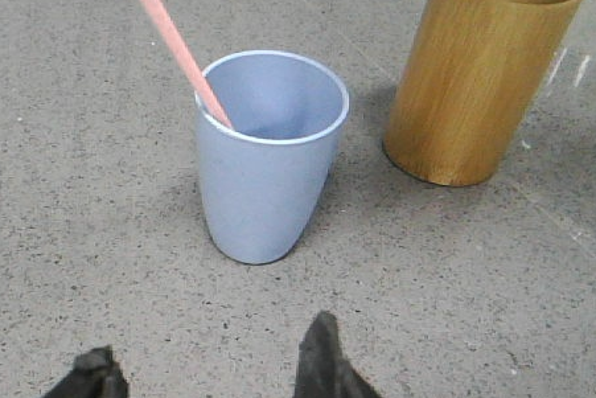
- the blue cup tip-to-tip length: 0.12 metres
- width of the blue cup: 0.07 metres
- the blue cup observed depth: 0.37 metres
